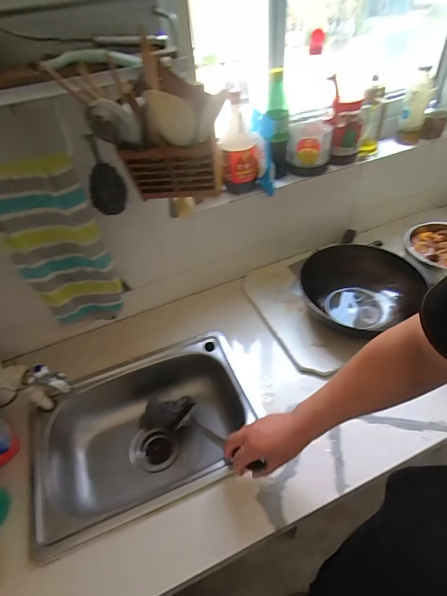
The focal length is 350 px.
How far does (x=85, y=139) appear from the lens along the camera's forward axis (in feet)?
1.805

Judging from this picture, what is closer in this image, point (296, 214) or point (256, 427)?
point (256, 427)

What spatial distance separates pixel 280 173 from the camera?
0.914 meters

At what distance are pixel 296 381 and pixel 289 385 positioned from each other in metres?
0.018

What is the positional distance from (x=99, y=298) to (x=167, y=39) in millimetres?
462

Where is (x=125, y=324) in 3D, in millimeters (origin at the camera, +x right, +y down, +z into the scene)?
(-262, 72, 936)

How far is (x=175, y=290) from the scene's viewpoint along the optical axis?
37.90 inches

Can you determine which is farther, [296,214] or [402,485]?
[296,214]

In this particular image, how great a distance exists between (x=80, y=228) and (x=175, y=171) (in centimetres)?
18.6

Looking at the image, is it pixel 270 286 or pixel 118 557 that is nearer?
pixel 118 557

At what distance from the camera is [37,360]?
34.13 inches

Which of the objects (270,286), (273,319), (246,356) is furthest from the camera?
(246,356)

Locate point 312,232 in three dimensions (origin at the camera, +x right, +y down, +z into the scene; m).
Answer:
(0.270, -0.197, 1.060)

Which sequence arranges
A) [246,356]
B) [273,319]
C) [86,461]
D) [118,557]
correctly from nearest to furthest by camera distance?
[118,557]
[86,461]
[273,319]
[246,356]

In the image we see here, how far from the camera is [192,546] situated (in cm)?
57.9

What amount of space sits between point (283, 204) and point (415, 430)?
606mm

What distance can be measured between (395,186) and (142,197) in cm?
81.9

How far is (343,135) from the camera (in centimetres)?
92.3

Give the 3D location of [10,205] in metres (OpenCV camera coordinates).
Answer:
(-0.323, -0.140, 0.532)

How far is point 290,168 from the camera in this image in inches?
36.00

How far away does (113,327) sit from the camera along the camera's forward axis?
92.8 centimetres

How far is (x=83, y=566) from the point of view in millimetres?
565

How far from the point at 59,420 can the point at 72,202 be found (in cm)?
49.9
